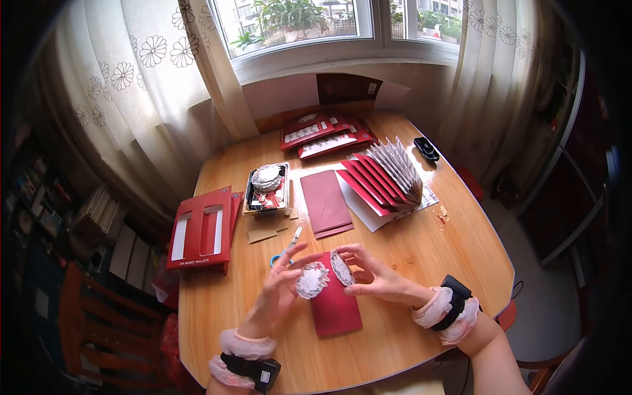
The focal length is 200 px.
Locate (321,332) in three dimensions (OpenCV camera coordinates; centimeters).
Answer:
(1.8, 25.7, 32.2)

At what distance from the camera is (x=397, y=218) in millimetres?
460

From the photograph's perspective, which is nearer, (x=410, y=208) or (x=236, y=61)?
(x=410, y=208)

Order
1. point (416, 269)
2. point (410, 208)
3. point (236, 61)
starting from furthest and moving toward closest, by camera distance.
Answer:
point (236, 61), point (410, 208), point (416, 269)

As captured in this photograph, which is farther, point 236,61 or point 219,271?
point 236,61

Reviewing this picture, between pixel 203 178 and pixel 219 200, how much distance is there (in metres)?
0.235

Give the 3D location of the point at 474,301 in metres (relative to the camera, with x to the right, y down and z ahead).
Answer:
(0.301, 0.194, 0.247)

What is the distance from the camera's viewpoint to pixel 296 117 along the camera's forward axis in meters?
0.759

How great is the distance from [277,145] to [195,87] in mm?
392

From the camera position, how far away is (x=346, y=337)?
310mm

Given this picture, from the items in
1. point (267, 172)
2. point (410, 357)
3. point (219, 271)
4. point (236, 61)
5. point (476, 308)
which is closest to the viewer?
point (476, 308)

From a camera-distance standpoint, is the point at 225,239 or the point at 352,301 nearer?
the point at 352,301

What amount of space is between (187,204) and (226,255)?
236mm

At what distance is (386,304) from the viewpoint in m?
0.337

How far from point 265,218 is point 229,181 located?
22.8cm

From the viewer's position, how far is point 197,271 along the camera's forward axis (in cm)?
43.0

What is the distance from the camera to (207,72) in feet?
1.594

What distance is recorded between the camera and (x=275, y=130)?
2.589ft

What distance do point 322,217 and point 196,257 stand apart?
32.1 cm

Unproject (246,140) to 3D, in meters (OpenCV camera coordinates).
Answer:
(-0.269, -0.232, 0.780)

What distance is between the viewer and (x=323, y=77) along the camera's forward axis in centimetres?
61.5

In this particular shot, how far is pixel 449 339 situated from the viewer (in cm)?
22.5

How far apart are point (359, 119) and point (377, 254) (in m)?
0.505
